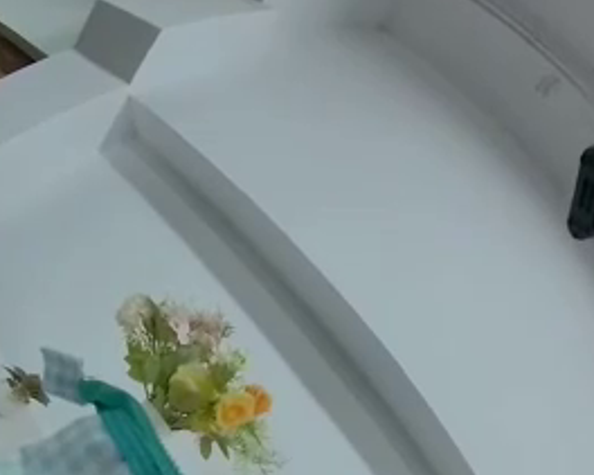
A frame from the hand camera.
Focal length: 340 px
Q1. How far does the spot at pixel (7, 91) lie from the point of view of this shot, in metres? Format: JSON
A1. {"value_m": 0.935}

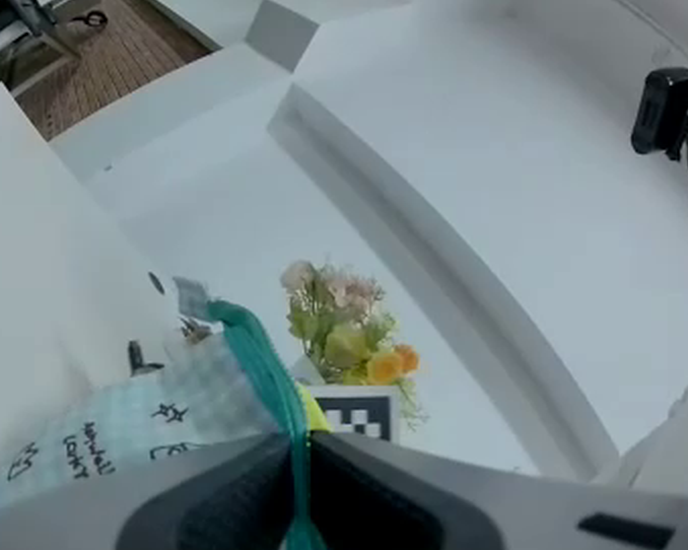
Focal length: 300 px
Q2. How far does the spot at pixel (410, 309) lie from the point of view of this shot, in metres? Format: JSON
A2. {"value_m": 0.850}

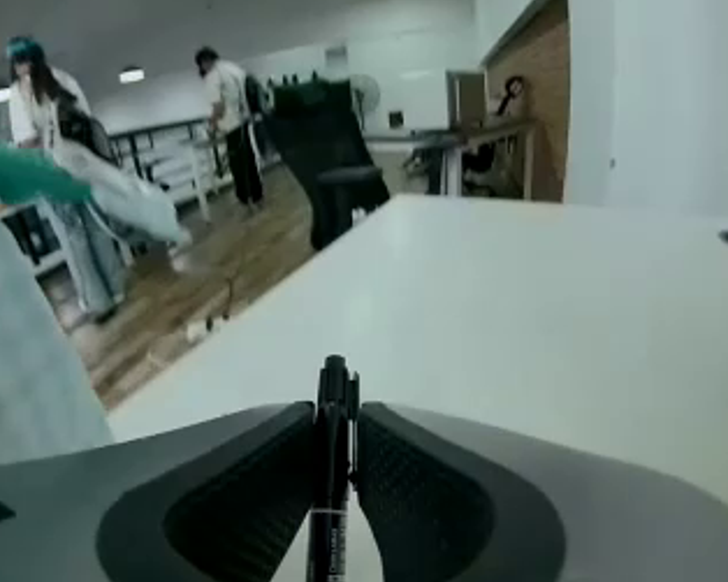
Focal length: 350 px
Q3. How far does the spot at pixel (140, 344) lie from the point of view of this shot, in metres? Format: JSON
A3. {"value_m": 1.614}

